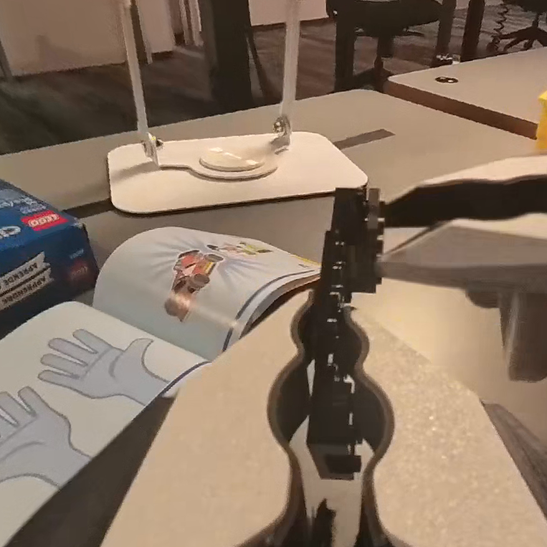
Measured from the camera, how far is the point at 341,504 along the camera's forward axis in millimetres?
196

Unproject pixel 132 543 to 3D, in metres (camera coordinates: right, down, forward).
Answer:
(-0.019, 0.038, 0.067)

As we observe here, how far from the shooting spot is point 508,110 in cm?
65.4

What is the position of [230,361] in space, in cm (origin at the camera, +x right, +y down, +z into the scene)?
(-0.8, 2.0, 10.6)

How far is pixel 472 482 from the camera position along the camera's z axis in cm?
7.1

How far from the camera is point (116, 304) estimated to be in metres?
0.307

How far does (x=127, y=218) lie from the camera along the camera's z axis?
16.98 inches

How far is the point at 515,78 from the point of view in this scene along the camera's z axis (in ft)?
2.616

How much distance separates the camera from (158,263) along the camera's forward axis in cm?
30.9

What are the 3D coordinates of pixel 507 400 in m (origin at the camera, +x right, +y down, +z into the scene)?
(0.124, 0.068, 0.242)

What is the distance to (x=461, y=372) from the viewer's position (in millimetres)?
262

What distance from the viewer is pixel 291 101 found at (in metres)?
0.536
